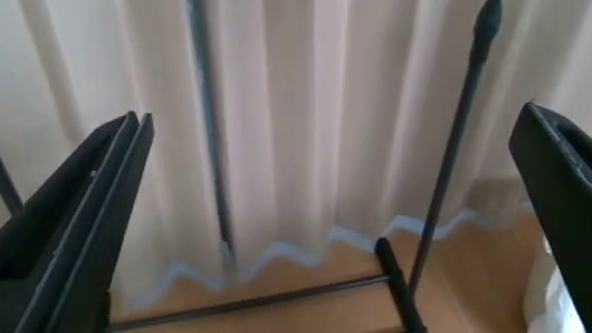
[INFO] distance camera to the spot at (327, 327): 49.7 inches
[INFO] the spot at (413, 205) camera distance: 55.9 inches
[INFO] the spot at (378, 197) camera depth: 50.2 inches
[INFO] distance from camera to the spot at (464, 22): 39.6 inches
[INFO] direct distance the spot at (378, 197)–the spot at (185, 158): 19.7 inches
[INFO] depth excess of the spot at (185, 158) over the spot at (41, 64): 7.8 inches
